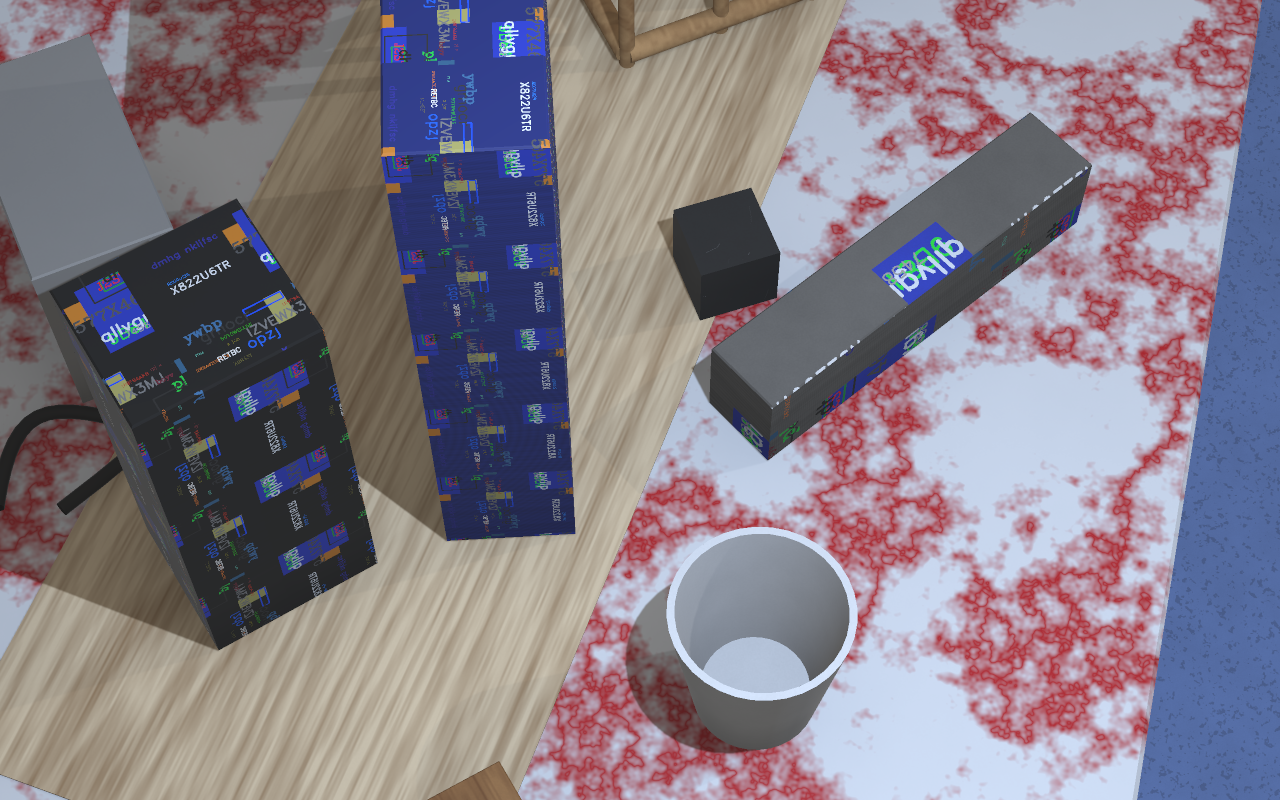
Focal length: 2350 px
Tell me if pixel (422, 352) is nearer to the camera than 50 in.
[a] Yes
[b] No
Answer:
[a]
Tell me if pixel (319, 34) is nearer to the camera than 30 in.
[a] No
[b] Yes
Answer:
[a]
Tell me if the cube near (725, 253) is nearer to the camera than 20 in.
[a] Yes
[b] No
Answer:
[b]
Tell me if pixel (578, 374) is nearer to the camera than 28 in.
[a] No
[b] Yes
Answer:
[a]
